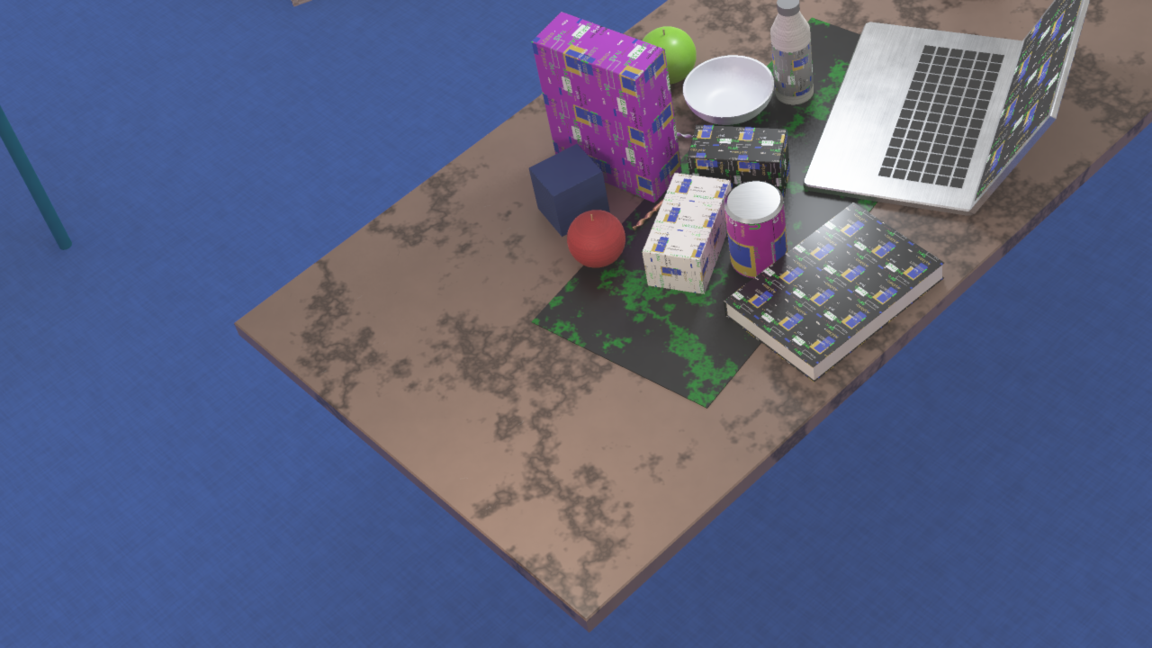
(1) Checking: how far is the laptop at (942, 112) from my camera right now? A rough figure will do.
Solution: 2.4m
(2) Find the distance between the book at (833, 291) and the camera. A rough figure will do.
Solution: 2.2m
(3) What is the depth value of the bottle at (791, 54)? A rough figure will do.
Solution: 2.4m
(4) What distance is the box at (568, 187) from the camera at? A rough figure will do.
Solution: 2.4m
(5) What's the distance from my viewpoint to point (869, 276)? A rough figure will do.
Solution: 2.2m
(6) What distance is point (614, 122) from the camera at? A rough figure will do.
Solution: 2.3m
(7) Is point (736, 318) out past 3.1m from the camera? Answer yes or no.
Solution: No
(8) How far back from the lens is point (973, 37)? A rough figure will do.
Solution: 2.5m
